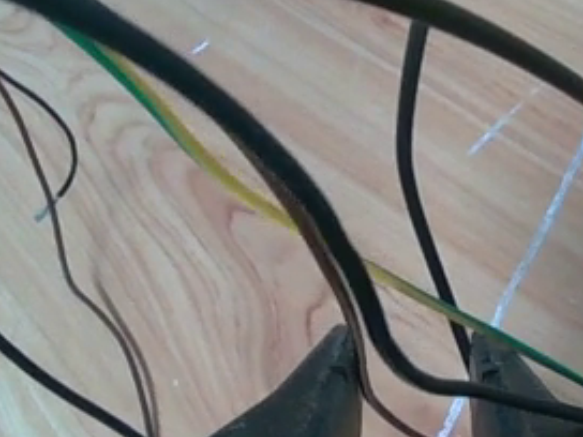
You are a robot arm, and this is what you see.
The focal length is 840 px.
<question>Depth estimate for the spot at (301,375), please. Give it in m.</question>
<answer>0.118 m</answer>
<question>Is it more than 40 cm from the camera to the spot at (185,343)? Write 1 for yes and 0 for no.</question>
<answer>0</answer>
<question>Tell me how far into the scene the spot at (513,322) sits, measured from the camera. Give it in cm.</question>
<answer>18.5 cm</answer>
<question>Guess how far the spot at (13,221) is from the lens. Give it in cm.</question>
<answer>28.9 cm</answer>
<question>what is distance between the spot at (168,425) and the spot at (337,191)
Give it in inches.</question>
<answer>3.1 in</answer>
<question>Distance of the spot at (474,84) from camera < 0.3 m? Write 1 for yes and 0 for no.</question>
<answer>1</answer>
